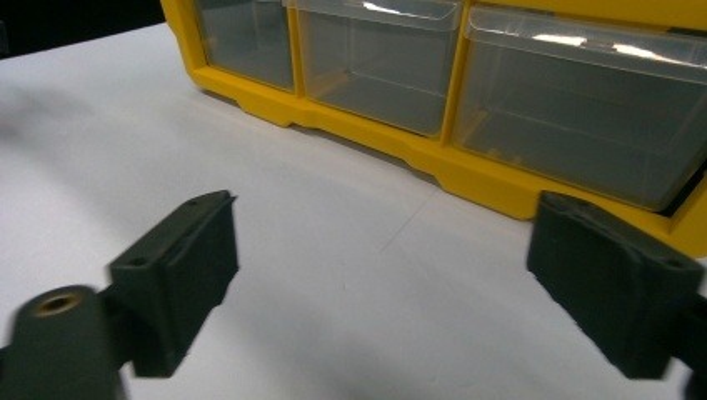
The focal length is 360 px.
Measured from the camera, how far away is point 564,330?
15.9 centimetres

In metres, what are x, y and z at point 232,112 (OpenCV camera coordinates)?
(-0.106, -0.077, 0.318)

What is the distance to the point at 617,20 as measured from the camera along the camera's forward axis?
0.473 feet

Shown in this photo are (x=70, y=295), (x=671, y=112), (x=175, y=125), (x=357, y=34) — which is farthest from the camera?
(x=175, y=125)

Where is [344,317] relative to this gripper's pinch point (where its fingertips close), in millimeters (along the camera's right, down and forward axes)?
(-13, 47, 52)

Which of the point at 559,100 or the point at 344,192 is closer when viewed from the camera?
the point at 559,100

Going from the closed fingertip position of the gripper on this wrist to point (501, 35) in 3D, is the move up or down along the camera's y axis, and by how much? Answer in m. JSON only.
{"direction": "up", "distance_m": 0.082}

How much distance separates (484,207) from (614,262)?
153mm

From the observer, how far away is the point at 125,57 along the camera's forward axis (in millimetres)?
426

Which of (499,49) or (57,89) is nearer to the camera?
(499,49)

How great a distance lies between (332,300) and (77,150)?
235mm

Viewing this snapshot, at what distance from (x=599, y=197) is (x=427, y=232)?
0.09 metres

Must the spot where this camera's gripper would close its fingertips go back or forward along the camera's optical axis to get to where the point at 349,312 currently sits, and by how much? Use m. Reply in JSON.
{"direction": "forward", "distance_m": 0.054}

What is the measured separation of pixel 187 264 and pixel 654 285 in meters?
0.09

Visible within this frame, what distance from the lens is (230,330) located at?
159 millimetres

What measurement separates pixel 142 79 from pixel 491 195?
0.36 meters

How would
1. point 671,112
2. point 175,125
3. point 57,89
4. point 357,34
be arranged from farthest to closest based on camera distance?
point 57,89, point 175,125, point 357,34, point 671,112

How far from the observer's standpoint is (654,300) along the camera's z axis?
64 mm

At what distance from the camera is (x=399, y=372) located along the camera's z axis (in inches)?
5.73

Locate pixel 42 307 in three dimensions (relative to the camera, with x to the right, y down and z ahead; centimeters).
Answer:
(-5.1, 1.8, 5.9)

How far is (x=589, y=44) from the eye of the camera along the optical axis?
14.9cm

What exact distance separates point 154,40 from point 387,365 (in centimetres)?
51.0

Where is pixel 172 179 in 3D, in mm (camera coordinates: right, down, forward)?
(-122, -14, 244)

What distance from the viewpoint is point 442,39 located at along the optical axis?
0.19 metres

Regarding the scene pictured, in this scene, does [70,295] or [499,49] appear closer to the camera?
[70,295]

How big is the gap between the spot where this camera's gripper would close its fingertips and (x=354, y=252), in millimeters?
86

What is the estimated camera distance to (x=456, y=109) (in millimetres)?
208
